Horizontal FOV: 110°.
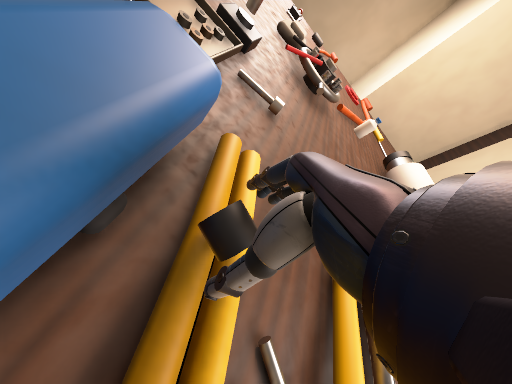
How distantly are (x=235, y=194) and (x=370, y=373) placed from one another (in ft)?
1.252

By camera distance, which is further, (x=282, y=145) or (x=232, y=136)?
(x=282, y=145)

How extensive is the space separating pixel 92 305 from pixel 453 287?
202 millimetres

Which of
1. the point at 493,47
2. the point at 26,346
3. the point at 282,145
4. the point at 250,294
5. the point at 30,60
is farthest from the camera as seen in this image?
the point at 493,47

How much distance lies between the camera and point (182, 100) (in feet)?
0.452

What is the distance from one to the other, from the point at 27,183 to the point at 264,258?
0.317ft

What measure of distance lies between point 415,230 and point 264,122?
0.418m

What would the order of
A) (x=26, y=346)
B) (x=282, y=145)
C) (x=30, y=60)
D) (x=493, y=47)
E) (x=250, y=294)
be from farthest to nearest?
(x=493, y=47), (x=282, y=145), (x=250, y=294), (x=26, y=346), (x=30, y=60)

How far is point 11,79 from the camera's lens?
7.3cm

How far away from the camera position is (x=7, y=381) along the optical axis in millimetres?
104

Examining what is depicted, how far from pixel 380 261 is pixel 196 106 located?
0.545ft

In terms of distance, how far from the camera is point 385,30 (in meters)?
2.299

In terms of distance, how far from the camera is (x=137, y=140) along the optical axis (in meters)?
0.107

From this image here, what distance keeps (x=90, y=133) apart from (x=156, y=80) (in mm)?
60

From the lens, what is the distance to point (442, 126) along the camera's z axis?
2.168 m

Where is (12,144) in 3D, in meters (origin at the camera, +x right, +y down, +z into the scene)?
(-0.089, -0.017, 0.066)

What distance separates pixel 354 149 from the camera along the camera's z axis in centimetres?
88.5

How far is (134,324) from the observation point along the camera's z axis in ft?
0.483

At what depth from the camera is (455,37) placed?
5.478ft

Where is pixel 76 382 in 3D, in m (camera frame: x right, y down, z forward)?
(-0.118, 0.125, 0.119)

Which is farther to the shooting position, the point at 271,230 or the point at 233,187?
the point at 233,187

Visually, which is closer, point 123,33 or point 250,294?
point 123,33

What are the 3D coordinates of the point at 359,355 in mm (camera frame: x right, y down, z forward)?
(134, 212, 234)
